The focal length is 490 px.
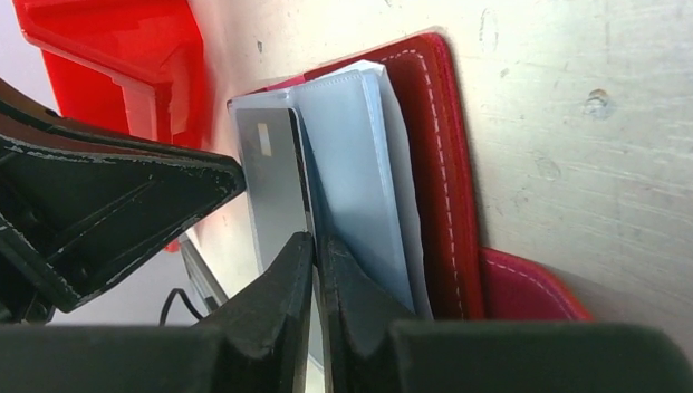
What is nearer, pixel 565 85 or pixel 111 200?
pixel 565 85

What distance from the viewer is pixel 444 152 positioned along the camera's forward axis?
90mm

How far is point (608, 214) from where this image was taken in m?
0.068

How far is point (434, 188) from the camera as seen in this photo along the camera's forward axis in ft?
0.316

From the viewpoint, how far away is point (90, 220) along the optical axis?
0.610 ft

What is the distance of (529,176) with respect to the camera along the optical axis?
0.259 ft

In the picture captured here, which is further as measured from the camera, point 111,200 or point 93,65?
point 93,65

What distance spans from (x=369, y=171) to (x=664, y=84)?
6.2cm

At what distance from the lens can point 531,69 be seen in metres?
0.072

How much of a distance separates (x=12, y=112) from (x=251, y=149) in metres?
0.092

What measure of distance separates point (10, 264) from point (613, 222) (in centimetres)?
19.5

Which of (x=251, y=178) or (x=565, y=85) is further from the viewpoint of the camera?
(x=251, y=178)

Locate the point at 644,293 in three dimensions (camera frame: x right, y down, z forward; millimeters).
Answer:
(40, 13, 67)

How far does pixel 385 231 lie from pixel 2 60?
689mm

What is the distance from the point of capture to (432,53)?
0.283 ft

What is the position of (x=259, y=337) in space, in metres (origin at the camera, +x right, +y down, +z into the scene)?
(-0.013, 0.021, 0.071)

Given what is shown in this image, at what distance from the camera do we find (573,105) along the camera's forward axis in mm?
67

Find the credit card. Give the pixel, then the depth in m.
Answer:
(271, 168), 0.173 m
